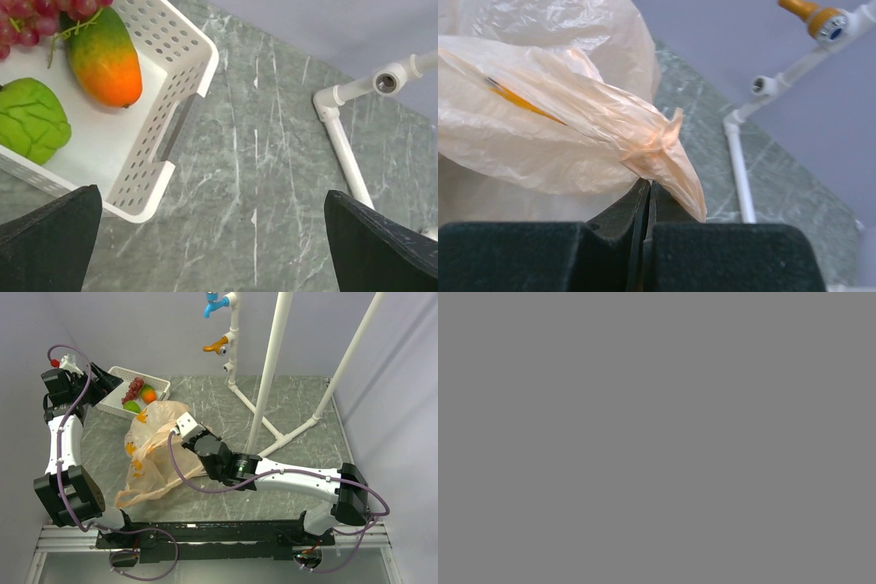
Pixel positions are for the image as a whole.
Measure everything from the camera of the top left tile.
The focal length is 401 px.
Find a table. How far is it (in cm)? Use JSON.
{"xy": [272, 157], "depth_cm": 57.5}
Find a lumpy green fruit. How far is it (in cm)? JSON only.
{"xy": [24, 119], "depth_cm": 30.2}
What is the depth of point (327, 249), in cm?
62.0
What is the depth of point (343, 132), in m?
0.658
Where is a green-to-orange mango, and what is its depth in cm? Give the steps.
Position in the image: (106, 59)
Edge pixels: (87, 25), (125, 107)
Size in the image = √((125 − 87)² + (107 − 25)²) = 90 px
True size ≈ 8.1 cm
Distance = focal length × true size / size in the image = 401 × 8.1 / 90 = 36.1 cm
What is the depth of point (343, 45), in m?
0.659
